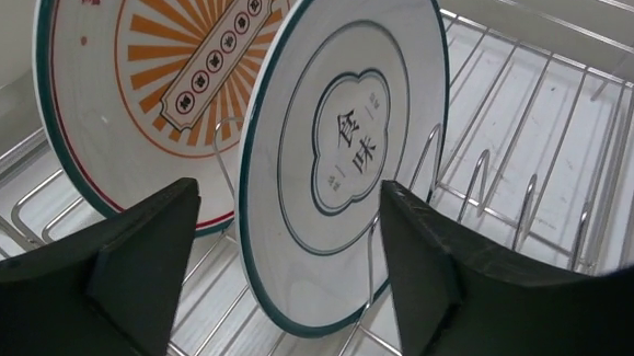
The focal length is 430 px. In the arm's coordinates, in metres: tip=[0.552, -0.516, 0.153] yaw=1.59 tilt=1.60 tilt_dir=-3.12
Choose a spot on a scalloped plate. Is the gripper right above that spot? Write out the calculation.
Scalloped plate: pixel (343, 148)
Going straight down, the gripper lands at: (283, 233)
Offset right in the image ≈ 0.027 m
Offset up in the image ≈ 0.047 m
Image right, in the arm's axes = (cos(yaw), sin(yaw)) = (cos(1.59), sin(1.59)) = (-0.019, 1.000)
Image up, in the arm's axes = (-sin(yaw), cos(yaw)) = (-1.000, -0.019)
Move = offset right × image right + offset up × image up = 0.027 × (-0.019, 1.000) + 0.047 × (-1.000, -0.019) = (-0.048, 0.026) m
New position = tip + move = (0.552, -0.516) + (-0.048, 0.026) = (0.504, -0.490) m
Length of the move = √((-0.048)² + 0.026²) = 0.055 m
Lined up (within 0.02 m)? 0.055 ≥ 0.02, so no
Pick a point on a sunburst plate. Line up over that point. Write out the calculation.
Sunburst plate: pixel (179, 27)
Going straight down, the gripper lands at: (283, 233)
Offset right in the image ≈ -0.054 m
Offset up in the image ≈ 0.090 m
Image right, in the arm's axes = (cos(yaw), sin(yaw)) = (cos(1.59), sin(1.59)) = (-0.019, 1.000)
Image up, in the arm's axes = (-sin(yaw), cos(yaw)) = (-1.000, -0.019)
Move = offset right × image right + offset up × image up = -0.054 × (-0.019, 1.000) + 0.090 × (-1.000, -0.019) = (-0.089, -0.056) m
New position = tip + move = (0.552, -0.516) + (-0.089, -0.056) = (0.463, -0.572) m
Length of the move = √((-0.089)² + (-0.056)²) = 0.105 m
Lined up before moving (within 0.02 m)? 0.105 ≥ 0.02, so no
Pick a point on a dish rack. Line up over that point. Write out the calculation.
Dish rack: pixel (529, 93)
Going straight down, the gripper lands at: (283, 233)
Offset right in the image ≈ 0.213 m
Offset up in the image ≈ 0.195 m
Image right, in the arm's axes = (cos(yaw), sin(yaw)) = (cos(1.59), sin(1.59)) = (-0.019, 1.000)
Image up, in the arm's axes = (-sin(yaw), cos(yaw)) = (-1.000, -0.019)
Move = offset right × image right + offset up × image up = 0.213 × (-0.019, 1.000) + 0.195 × (-1.000, -0.019) = (-0.199, 0.209) m
New position = tip + move = (0.552, -0.516) + (-0.199, 0.209) = (0.353, -0.307) m
Length of the move = √((-0.199)² + 0.209²) = 0.289 m
Lined up before moving (within 0.02 m)? 0.289 ≥ 0.02, so no
